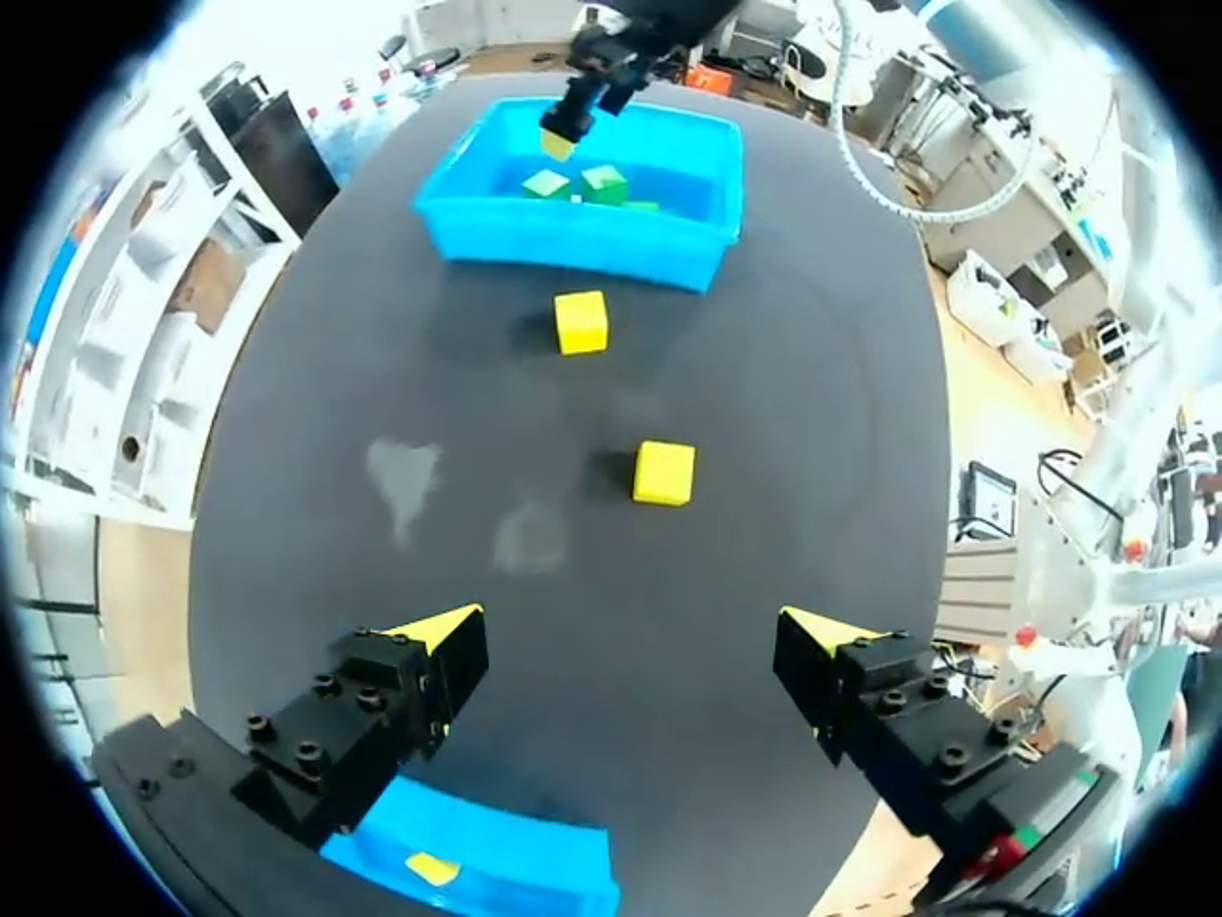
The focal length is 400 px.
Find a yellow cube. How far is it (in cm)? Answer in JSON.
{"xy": [663, 463], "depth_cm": 22.7}
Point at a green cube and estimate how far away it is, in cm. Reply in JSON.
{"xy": [604, 186], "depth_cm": 26.3}
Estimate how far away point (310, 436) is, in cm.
24.1
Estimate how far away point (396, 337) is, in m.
0.263
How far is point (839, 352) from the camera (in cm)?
28.7
